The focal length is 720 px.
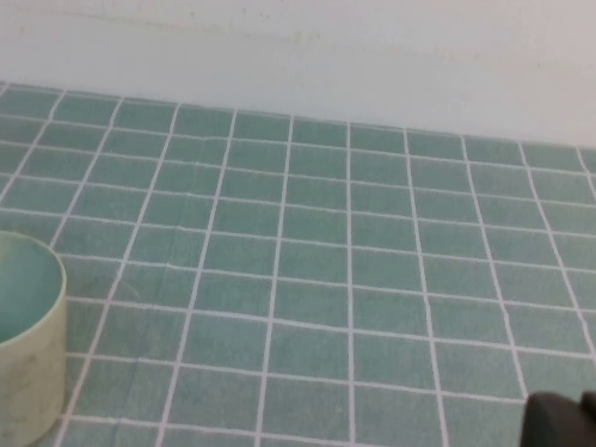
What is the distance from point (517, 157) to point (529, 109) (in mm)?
43

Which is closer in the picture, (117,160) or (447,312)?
(447,312)

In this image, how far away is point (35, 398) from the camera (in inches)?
13.42

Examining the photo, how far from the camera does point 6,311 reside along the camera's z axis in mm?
368

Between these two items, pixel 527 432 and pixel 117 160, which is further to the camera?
pixel 117 160

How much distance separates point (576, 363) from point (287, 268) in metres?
0.194

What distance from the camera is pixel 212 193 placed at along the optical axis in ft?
1.797

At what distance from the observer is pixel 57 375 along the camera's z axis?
1.161ft

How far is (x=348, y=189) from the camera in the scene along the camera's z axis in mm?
572

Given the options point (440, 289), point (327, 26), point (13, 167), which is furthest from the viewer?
point (327, 26)

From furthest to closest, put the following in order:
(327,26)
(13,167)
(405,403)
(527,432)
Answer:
(327,26), (13,167), (405,403), (527,432)

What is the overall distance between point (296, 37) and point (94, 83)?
7.24 inches

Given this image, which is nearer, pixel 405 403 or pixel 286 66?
pixel 405 403

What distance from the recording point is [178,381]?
40.8 centimetres

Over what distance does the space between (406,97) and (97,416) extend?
0.389 m

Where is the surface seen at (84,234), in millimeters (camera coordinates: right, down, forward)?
(-147, 8, 493)

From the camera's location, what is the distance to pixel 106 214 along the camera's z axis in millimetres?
512

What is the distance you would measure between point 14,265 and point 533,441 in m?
0.301

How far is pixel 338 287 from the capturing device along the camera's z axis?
1.590ft

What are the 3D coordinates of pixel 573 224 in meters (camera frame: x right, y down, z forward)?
(0.215, 0.001, 0.572)

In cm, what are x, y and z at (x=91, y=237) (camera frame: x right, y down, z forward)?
(-14.2, 0.9, 49.2)

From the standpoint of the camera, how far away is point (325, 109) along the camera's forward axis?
64.8 centimetres

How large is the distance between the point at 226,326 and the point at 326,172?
18.9cm
